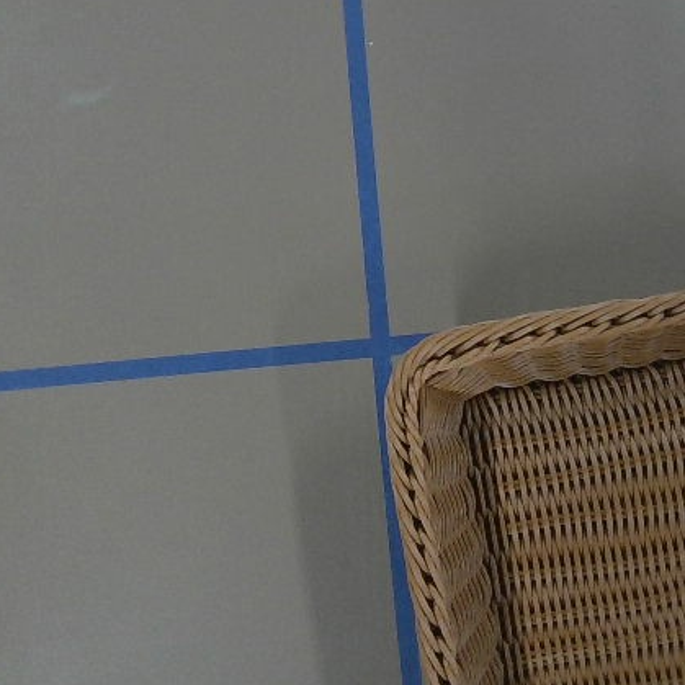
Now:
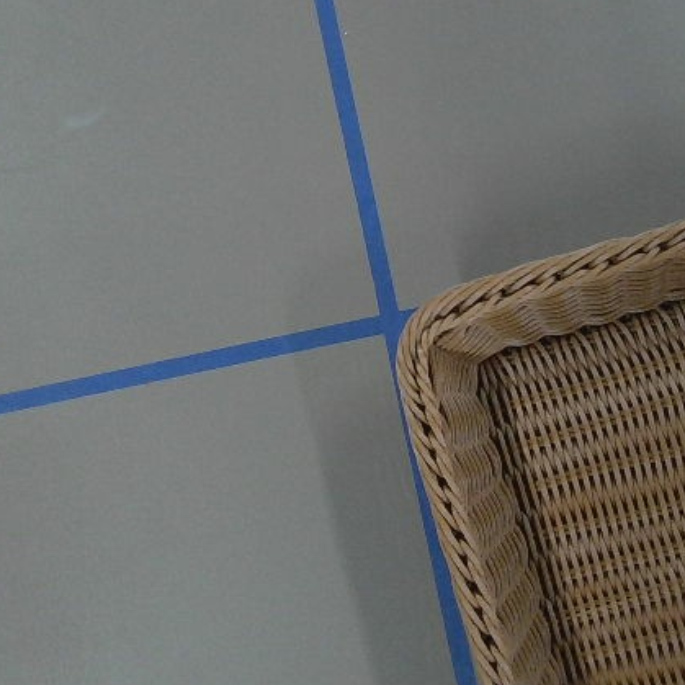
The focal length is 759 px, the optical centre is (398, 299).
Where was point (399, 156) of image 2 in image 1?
[409, 177]
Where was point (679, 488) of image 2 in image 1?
[648, 545]
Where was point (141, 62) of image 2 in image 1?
[152, 46]
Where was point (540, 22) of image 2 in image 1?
[567, 57]
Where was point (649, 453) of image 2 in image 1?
[623, 508]
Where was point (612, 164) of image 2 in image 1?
[621, 212]
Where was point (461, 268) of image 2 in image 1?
[459, 302]
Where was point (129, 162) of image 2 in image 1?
[129, 149]
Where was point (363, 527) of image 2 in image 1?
[330, 549]
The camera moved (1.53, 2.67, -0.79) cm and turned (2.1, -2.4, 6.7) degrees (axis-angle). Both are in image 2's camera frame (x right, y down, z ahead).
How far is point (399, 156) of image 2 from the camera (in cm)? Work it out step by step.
Same point in image 1: (409, 177)
Lens distortion: small
Without the rotation = (409, 177) rotated by (-2.1, 2.4, -6.7) degrees = (428, 203)
Shift in y = 203 − 156 = 47 px
Pixels from centre = 203 − 299 = -96 px
Depth = (focal length × move down − pixels from centre × move ahead) / shift = (759 × 2.67 − (-96) × (-0.79)) / 47 = (2026.53 − 75.84) / 47 = 1950.69 / 47 = 41.5 cm
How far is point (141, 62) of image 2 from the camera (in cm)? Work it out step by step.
Same point in image 1: (152, 46)
Lens distortion: small
Without the rotation = (152, 46) rotated by (-2.1, 2.4, -6.7) degrees = (164, 107)
Shift in y = 107 − 62 = 45 px
Pixels from centre = 107 − 299 = -192 px
Depth = (focal length × move down − pixels from centre × move ahead) / shift = (759 × 2.67 − (-192) × (-0.79)) / 45 = (2026.53 − 151.68) / 45 = 1874.85 / 45 = 41.7 cm
